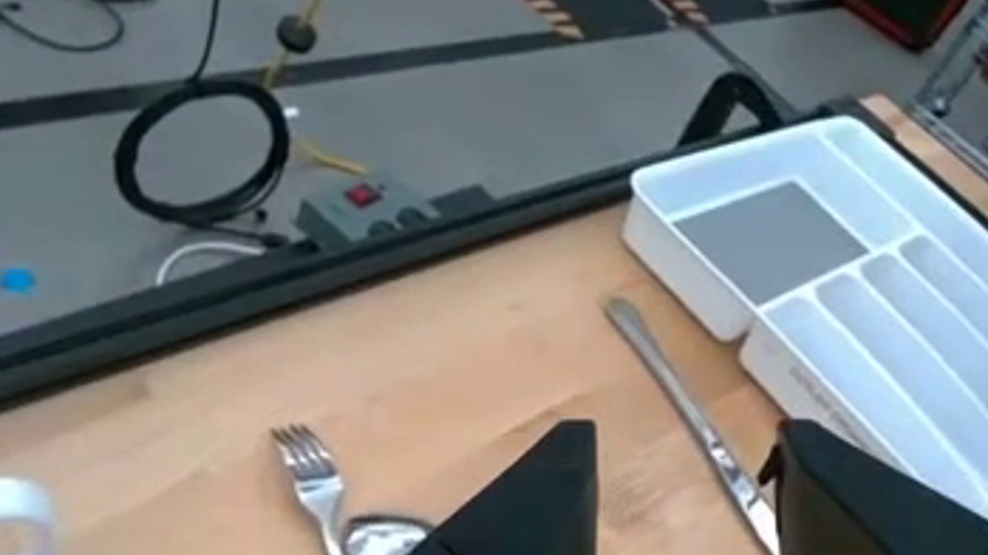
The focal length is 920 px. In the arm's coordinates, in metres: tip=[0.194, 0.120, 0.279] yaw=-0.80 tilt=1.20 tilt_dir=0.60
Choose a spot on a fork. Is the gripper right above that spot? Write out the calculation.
Fork: pixel (307, 460)
Going straight down, the gripper lands: below the image
Error right in the image ≈ -0.040 m
Error up in the image ≈ 0.192 m
Image right, in the arm's axes = (cos(yaw), sin(yaw)) = (cos(-0.80), sin(-0.80)) = (0.697, -0.717)
Image up, in the arm's axes = (-sin(yaw), cos(yaw)) = (0.717, 0.697)
Move = error right * image right + error up * image up = -0.040 * (0.697, -0.717) + 0.192 * (0.717, 0.697) = (0.110, 0.163) m
Target = tip + move = (0.194, 0.120) + (0.110, 0.163) = (0.304, 0.283) m
Distance to move = sqrt(0.110^2 + 0.163^2) = 0.197 m
Lined up (within 0.02 m)? 0.197 >= 0.02, so no
